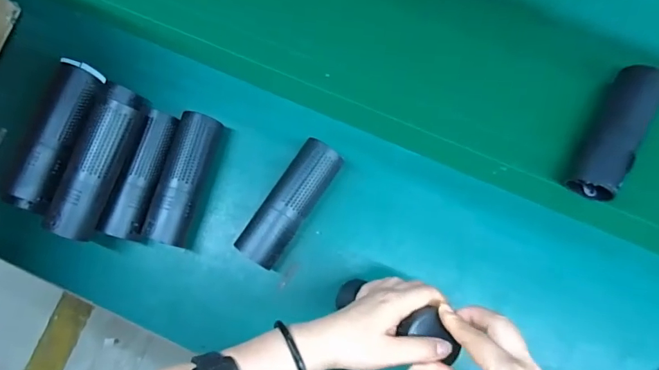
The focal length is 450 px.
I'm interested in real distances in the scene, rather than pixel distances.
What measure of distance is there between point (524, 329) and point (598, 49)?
381mm

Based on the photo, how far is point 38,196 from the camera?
488mm

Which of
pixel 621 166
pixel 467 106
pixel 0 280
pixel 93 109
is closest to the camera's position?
pixel 93 109

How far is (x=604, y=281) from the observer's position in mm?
573

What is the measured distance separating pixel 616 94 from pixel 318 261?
413mm

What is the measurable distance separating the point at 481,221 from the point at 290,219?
24.3 centimetres

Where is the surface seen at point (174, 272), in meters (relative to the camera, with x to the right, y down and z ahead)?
(-0.198, 0.112, 0.559)

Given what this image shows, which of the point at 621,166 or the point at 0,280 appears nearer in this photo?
the point at 621,166

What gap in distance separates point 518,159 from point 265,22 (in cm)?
39.9

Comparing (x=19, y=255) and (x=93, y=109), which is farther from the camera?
(x=19, y=255)

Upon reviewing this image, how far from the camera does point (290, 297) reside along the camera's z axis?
1.821 feet

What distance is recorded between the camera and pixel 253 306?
560mm

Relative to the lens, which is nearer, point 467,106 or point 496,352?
point 496,352

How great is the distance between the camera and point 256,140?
590 millimetres

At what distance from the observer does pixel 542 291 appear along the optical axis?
56.8cm

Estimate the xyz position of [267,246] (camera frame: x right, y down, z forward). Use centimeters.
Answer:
(-7.3, 7.3, 52.2)

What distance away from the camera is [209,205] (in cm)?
57.7

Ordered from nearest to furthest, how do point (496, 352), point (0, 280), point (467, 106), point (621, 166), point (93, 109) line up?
point (496, 352) < point (93, 109) < point (621, 166) < point (467, 106) < point (0, 280)

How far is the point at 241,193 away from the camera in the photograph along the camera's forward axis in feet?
1.897

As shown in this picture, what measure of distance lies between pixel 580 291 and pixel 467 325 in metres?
0.277

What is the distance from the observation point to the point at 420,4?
0.664 metres

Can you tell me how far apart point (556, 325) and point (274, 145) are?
1.341 feet

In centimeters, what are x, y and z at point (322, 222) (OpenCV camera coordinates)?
(-1.0, 4.8, 56.8)
